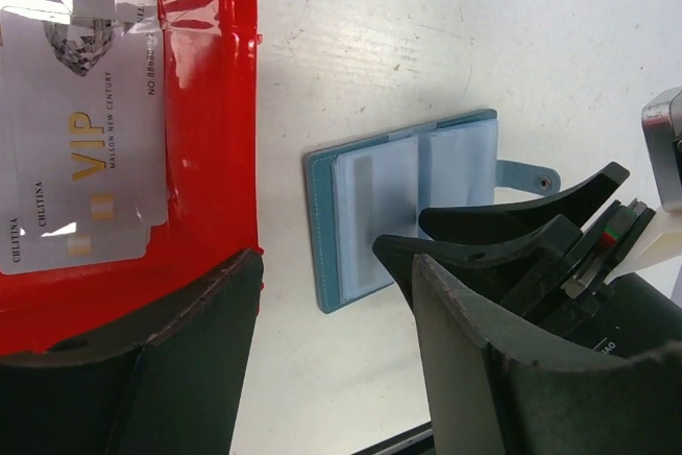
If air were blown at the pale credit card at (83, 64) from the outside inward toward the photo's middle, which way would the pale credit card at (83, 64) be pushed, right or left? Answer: right
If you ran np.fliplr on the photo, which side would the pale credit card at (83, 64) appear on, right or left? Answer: right
